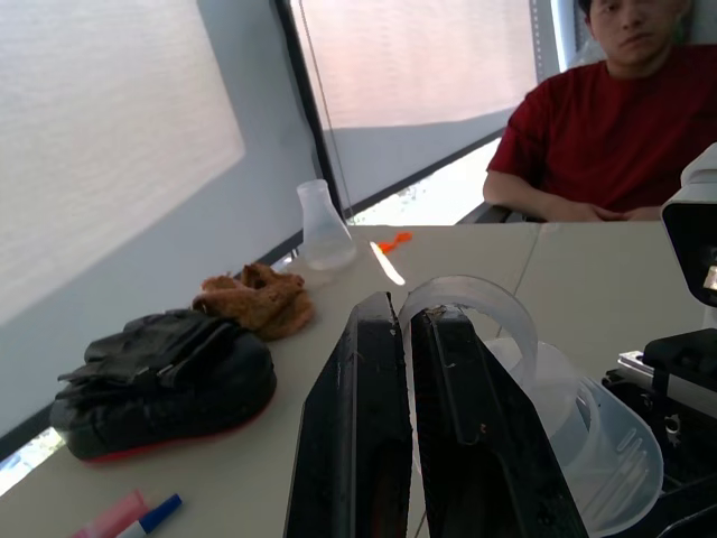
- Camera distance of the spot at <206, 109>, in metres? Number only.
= 0.872
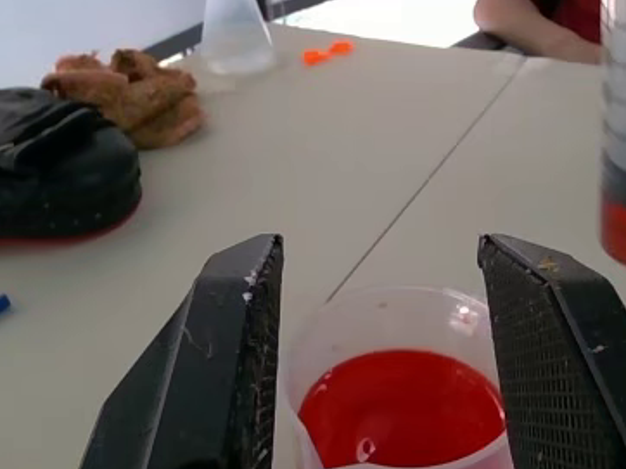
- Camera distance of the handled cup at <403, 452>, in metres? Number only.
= 0.283
